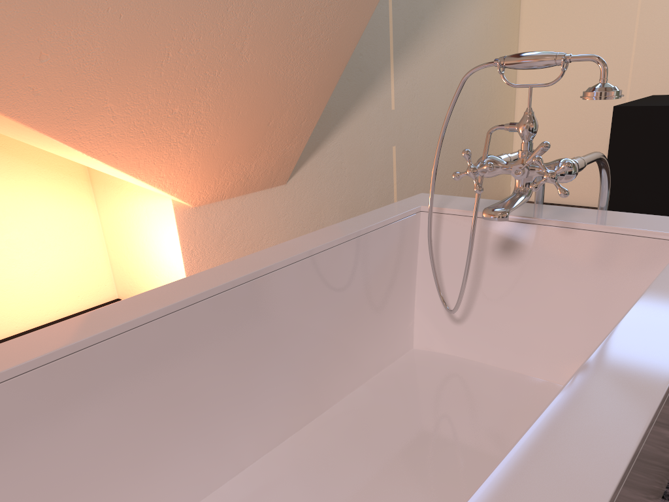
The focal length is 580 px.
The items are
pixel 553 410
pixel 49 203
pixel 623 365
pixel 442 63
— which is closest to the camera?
pixel 553 410

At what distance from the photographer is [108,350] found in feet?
2.90

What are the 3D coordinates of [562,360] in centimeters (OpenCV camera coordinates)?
(53, 20, 135)

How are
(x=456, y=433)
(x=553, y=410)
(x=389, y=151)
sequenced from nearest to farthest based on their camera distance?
(x=553, y=410)
(x=456, y=433)
(x=389, y=151)

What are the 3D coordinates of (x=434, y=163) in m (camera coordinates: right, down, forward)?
(0.23, -0.25, 1.30)

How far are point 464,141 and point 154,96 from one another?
252cm

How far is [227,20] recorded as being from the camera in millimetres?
1572

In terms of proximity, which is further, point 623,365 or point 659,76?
point 659,76

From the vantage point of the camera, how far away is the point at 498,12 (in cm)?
376

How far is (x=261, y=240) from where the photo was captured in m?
2.47

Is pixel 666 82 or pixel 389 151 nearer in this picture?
pixel 389 151

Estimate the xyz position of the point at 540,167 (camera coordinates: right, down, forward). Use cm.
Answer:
(39, -20, 108)

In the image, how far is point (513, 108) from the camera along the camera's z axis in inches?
165

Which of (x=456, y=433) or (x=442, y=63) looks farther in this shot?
(x=442, y=63)

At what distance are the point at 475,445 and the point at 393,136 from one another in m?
2.21

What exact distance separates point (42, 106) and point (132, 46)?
0.26 metres

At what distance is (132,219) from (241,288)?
4.58 ft

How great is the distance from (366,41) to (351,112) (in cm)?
35

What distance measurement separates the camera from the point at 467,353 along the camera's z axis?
1.49 meters

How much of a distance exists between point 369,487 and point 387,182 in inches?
88.5

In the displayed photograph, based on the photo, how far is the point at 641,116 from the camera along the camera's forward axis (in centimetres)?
274

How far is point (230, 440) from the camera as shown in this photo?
1.11m

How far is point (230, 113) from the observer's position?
1881 millimetres
